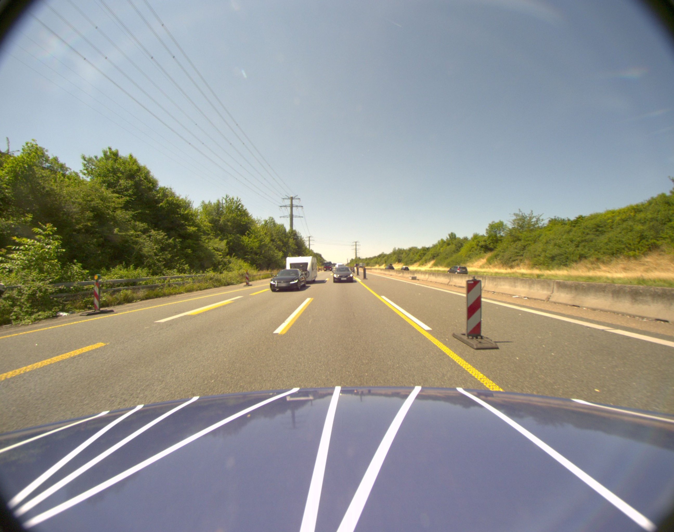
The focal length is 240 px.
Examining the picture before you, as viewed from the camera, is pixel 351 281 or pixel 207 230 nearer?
pixel 351 281

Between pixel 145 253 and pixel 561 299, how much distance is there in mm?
23632

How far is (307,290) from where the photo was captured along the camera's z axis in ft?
54.4

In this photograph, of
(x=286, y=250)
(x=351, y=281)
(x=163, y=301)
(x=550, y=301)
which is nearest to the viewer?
(x=550, y=301)

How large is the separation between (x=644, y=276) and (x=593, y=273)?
5341mm

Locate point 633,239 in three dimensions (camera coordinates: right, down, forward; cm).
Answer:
(3108, -307, 2496)

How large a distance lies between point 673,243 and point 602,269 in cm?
519

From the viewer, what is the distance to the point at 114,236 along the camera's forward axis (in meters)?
16.1

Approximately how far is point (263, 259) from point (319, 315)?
123ft

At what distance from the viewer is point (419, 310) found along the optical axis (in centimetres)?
830

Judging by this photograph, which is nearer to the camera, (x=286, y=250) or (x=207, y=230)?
(x=207, y=230)

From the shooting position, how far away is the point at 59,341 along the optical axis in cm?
590

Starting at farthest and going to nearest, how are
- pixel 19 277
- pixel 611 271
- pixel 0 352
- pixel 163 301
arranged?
1. pixel 611 271
2. pixel 163 301
3. pixel 19 277
4. pixel 0 352

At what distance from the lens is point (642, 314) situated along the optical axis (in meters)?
5.96

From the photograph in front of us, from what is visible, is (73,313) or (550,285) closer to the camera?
(550,285)

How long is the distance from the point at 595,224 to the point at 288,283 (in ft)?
126

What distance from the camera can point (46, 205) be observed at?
40.0 feet

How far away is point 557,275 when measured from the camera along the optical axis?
26.8 meters

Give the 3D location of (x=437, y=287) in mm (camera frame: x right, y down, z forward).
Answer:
(6572, 1222, 15686)

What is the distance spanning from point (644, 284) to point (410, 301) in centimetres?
2294

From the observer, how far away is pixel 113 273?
14.8m

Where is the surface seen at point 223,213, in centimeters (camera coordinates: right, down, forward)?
(-1951, -936, 4009)

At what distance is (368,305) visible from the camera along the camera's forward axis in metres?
9.58
